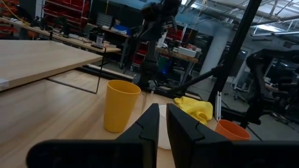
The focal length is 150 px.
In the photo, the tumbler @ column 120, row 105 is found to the left of the gripper.
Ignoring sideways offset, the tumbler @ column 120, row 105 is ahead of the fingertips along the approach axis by 22.7 cm.
